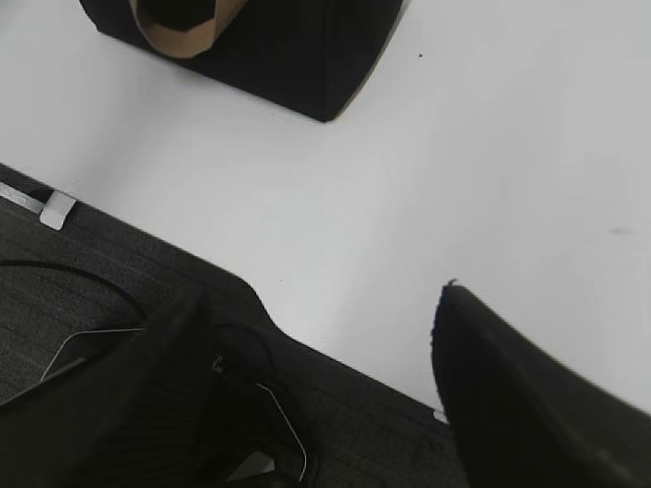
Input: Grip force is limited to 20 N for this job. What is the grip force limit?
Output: The grip force limit is 20 N.
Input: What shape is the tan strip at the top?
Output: Curved
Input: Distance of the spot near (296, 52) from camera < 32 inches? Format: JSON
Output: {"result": true}
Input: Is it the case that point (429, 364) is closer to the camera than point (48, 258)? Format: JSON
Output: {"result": true}
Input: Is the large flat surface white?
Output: Yes, the large flat surface is white.
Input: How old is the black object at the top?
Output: Can't tell from the photo
